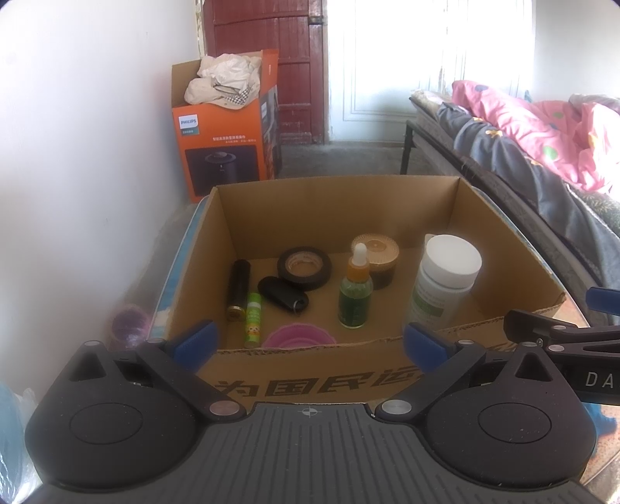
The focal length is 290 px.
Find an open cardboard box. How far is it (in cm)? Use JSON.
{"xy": [337, 202], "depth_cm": 33.2}
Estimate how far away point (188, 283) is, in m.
0.200
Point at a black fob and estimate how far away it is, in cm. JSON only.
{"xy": [282, 293], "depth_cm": 31.1}
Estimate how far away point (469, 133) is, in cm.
69.7
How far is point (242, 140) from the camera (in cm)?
115.9
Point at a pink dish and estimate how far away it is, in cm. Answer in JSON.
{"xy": [296, 336], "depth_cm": 26.2}
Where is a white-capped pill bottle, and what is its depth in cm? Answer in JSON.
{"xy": [445, 282], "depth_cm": 20.8}
